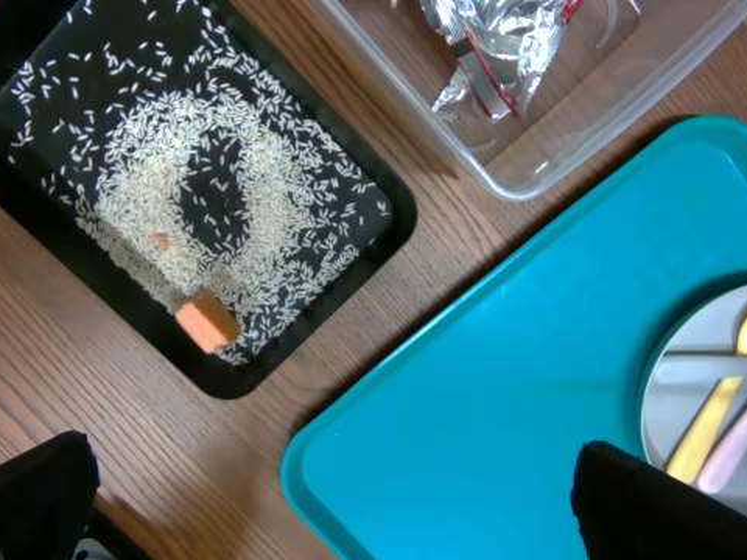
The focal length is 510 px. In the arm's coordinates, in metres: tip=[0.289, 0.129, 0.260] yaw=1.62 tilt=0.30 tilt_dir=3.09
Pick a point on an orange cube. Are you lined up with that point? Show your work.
Orange cube: at (204, 318)
Spot straight below the gripper: (324, 271)
Offset right in the picture ≈ -0.076 m
Offset up in the picture ≈ -0.025 m
Picture right, in the arm's axes = (cos(yaw), sin(yaw)) = (cos(1.62), sin(1.62)) = (-0.049, 0.999)
Picture up, in the arm's axes = (-sin(yaw), cos(yaw)) = (-0.999, -0.049)
Move = offset right · picture right + offset up · picture up = -0.076 · (-0.049, 0.999) + (-0.025) · (-0.999, -0.049) = (0.029, -0.075) m
Goal = tip + move = (0.289, 0.129) + (0.029, -0.075) = (0.318, 0.054) m
Distance to move = √(0.029² + (-0.075)²) = 0.080 m
Lined up (within 0.02 m)? 0.080 ≥ 0.02, so no
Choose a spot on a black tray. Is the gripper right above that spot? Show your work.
Black tray: at (14, 28)
Spot straight below the gripper: (324, 271)
Offset right in the picture ≈ -0.192 m
Offset up in the picture ≈ 0.153 m
Picture right, in the arm's axes = (cos(yaw), sin(yaw)) = (cos(1.62), sin(1.62)) = (-0.049, 0.999)
Picture up, in the arm's axes = (-sin(yaw), cos(yaw)) = (-0.999, -0.049)
Move = offset right · picture right + offset up · picture up = -0.192 · (-0.049, 0.999) + 0.153 · (-0.999, -0.049) = (-0.143, -0.199) m
Goal = tip + move = (0.289, 0.129) + (-0.143, -0.199) = (0.146, -0.070) m
Distance to move = √((-0.143)² + (-0.199)²) = 0.245 m
Lined up (within 0.02 m)? 0.245 ≥ 0.02, so no
